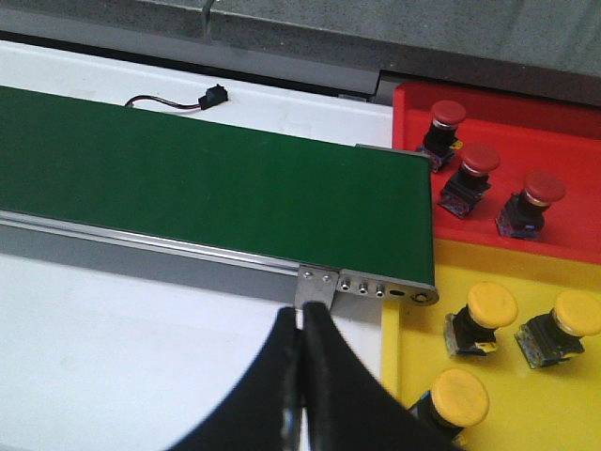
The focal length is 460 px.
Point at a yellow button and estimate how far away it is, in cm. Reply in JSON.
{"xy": [460, 396], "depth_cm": 30.7}
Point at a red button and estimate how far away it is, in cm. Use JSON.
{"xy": [447, 112], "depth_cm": 49.7}
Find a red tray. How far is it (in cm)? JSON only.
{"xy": [537, 135], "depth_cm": 60.3}
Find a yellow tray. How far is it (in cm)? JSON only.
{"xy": [546, 409], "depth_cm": 38.1}
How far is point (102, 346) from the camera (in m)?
0.390
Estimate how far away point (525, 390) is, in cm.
39.0
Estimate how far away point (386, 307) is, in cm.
39.9
